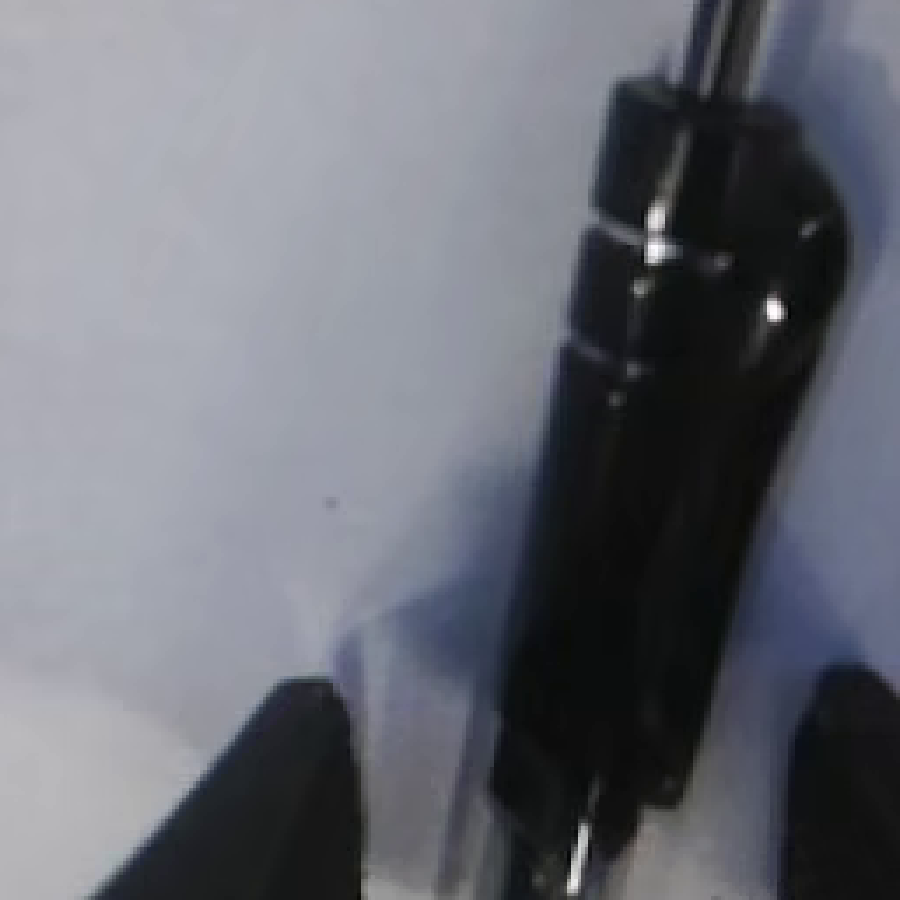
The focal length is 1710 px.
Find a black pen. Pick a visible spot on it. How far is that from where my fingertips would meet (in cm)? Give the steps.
Where the fingertips would meet: at (560, 725), depth ≈ 12.1 cm
Black pen: at (716, 253), depth ≈ 10.0 cm
Ahead = object depth - fingertip depth = 10.0 - 12.1 = -2.1 cm
Right of the fingertips ≈ 0.9 cm
Down from the fingertips ≈ -3.2 cm
Straight-line distance = √(ahead² + right² + down²) = √((-2.1)² + 0.9² + (-3.2)²) = 3.9 cm
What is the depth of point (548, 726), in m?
0.112
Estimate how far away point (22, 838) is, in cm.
13.3
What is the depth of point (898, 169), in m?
0.106
